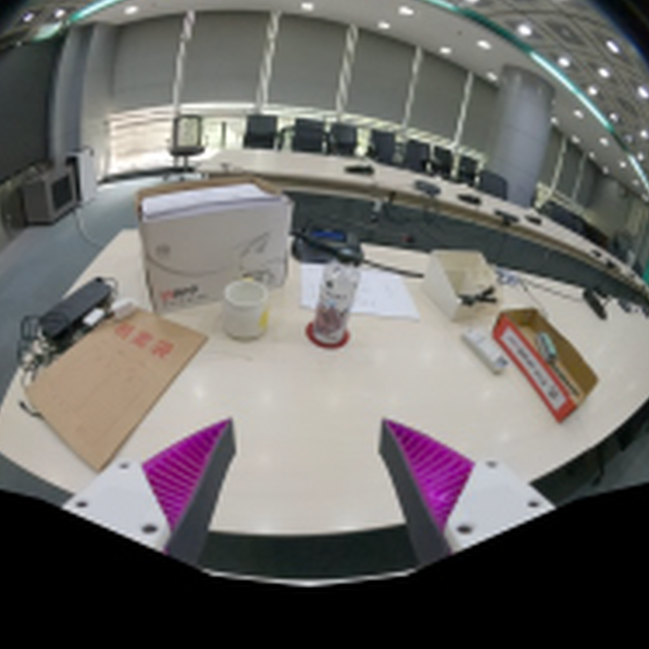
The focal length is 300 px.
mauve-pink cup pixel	mauve-pink cup not visible
